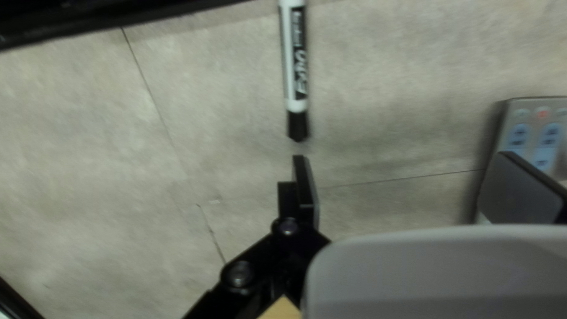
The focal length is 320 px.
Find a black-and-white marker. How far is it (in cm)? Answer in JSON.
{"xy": [296, 134], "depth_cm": 27.2}
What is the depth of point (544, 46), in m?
0.23
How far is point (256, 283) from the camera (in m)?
0.09
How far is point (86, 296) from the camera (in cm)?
44.8
